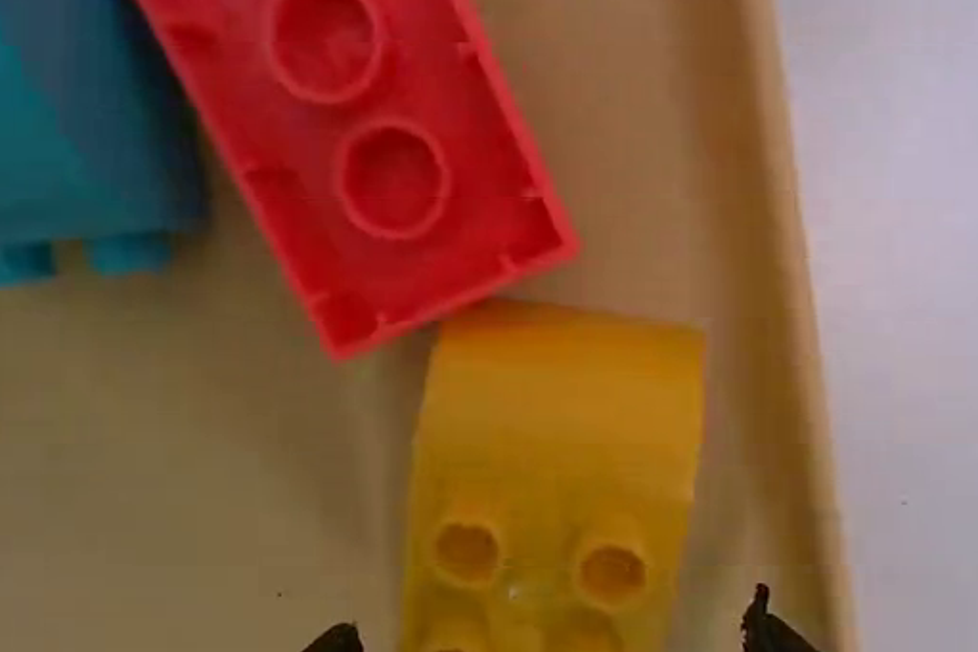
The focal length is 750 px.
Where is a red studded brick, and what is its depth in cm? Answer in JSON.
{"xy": [467, 209], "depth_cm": 8.3}
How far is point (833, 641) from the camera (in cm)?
10.8
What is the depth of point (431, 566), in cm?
8.5
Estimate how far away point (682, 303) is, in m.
0.096
